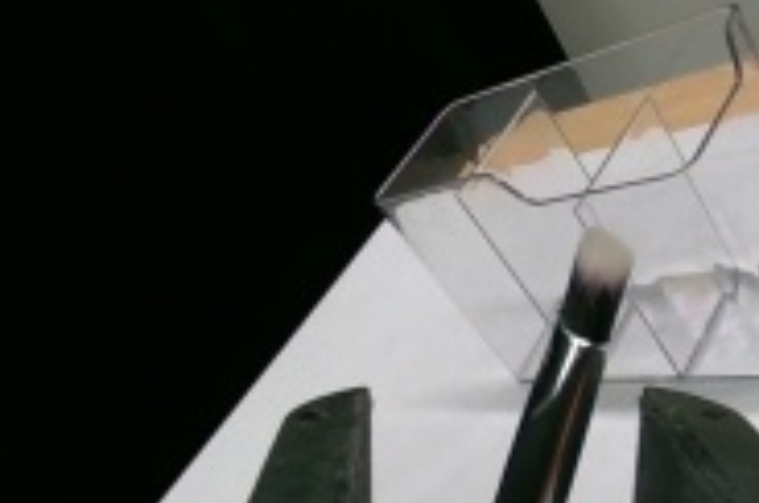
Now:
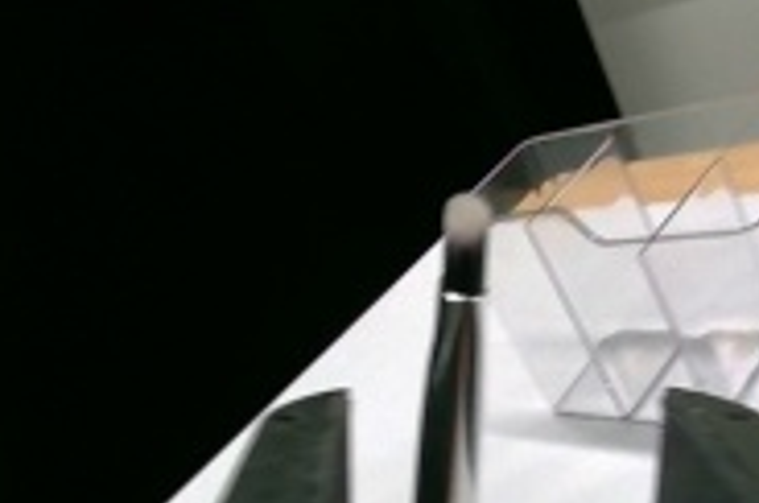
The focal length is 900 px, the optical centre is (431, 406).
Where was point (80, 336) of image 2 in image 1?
[48, 356]
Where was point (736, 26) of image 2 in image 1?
out of view
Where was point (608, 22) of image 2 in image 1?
out of view
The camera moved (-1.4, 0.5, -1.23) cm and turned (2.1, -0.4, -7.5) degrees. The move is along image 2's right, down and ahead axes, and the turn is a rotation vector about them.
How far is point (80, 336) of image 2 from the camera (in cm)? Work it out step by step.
In image 1: (48, 356)
Lens distortion: small
Corrected for the turn = (48, 356) rotated by (-2.1, 0.4, 7.5) degrees = (64, 340)
Disparity in x = 64 - 80 = -16 px
Pixels from centre = 64 - 431 = -367 px
Depth = (focal length * move right - pixels from centre * move ahead) / disparity = (900 * (-1.4) - (-367) * (-1.23)) / (-16) = (-1260 - 451.41) / (-16) = -1711.41 / (-16) = 107.0 cm
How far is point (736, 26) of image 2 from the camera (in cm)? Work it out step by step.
In image 1: out of view, so can't triangulate
Depth ~ 142.0 cm
